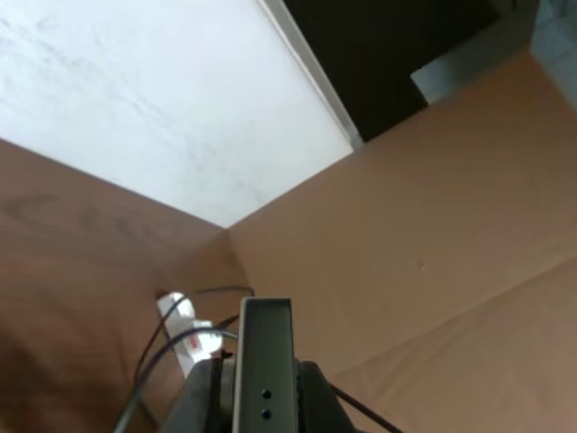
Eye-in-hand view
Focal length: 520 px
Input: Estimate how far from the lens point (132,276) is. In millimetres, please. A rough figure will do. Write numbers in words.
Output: seven hundred sixty-seven millimetres
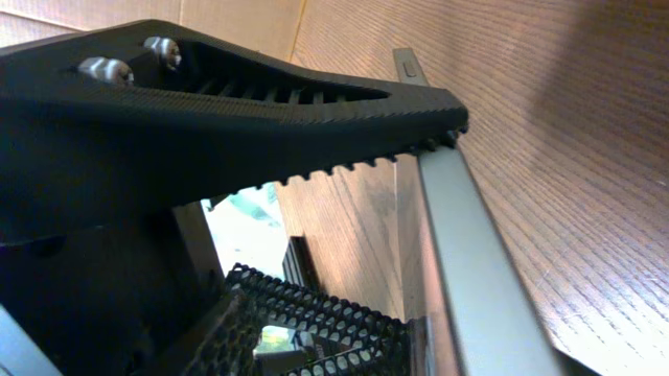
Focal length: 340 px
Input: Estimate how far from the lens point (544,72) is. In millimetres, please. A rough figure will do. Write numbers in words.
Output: one hundred eighty-four millimetres
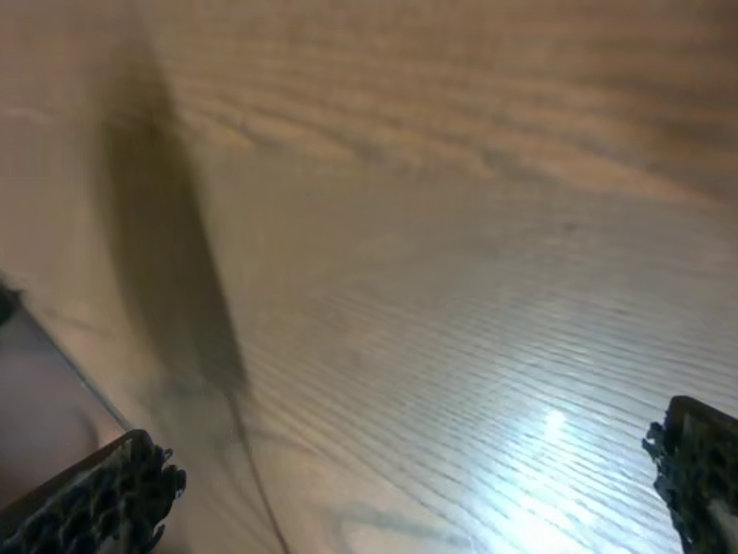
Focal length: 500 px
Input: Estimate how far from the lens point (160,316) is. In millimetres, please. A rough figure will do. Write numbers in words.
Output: four hundred six millimetres
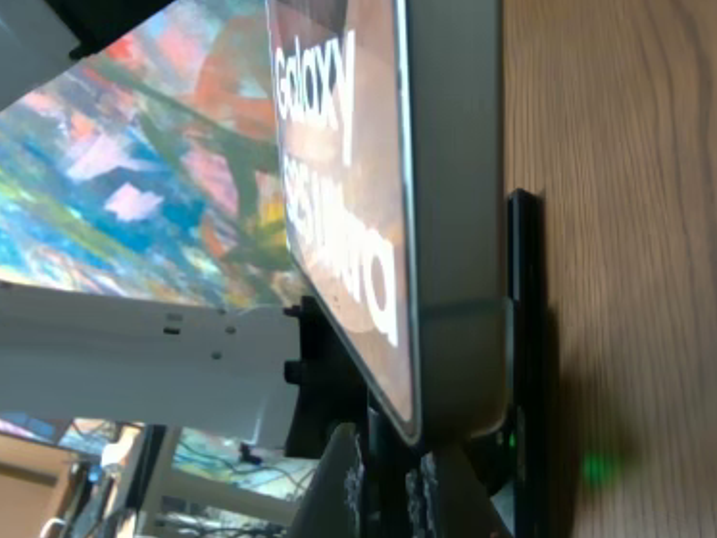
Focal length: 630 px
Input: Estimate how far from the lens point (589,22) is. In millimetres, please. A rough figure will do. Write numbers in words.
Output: five hundred thirty-two millimetres
